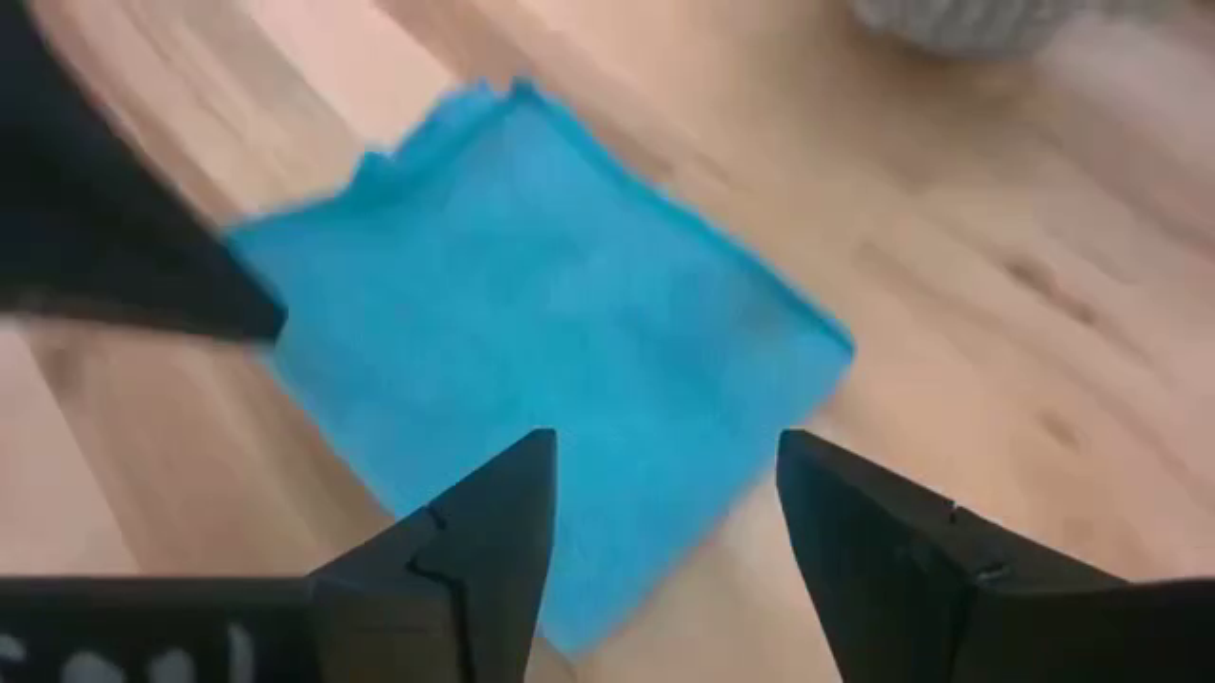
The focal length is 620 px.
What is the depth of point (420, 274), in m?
0.201
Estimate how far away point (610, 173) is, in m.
0.212
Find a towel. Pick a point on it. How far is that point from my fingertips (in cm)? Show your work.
Where the fingertips would meet: pixel (670, 451), depth ≈ 10.9 cm
Towel: pixel (517, 296), depth ≈ 19.6 cm
Ahead = object depth − fingertip depth = 19.6 − 10.9 = 8.7 cm
Right of the fingertips ≈ -4.0 cm
Down from the fingertips ≈ -3.4 cm
Total distance = √(ahead² + right² + down²) = √(8.7² + (-4.0)² + (-3.4)²) = 10.2 cm
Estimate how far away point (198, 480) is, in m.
0.184
